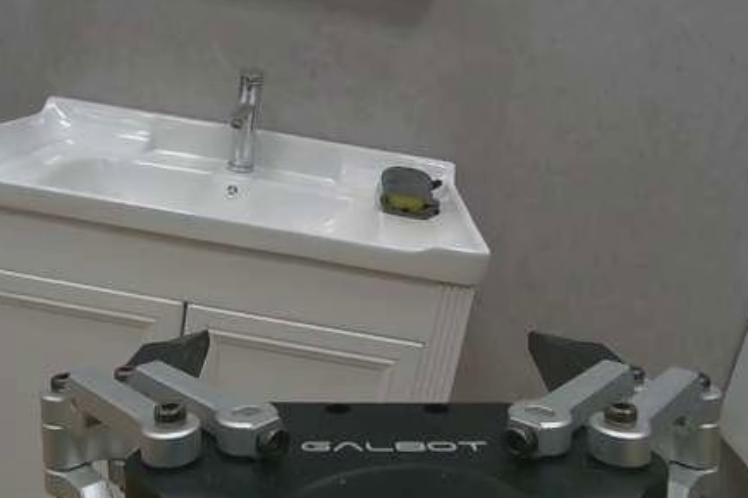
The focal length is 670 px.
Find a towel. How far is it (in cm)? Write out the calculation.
Position in the image: (410, 191)
Endpoints: (380, 191), (434, 194)
Size in the image = sqrt((434 - 380)^2 + (194 - 191)^2) = 54 px
Actual size: about 9.4 cm
Depth = focal length * actual size / size in the image = 670 * 9.4 / 54 = 116.6 cm
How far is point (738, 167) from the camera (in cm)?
130.8
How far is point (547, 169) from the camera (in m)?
1.328
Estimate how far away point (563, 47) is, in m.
1.270
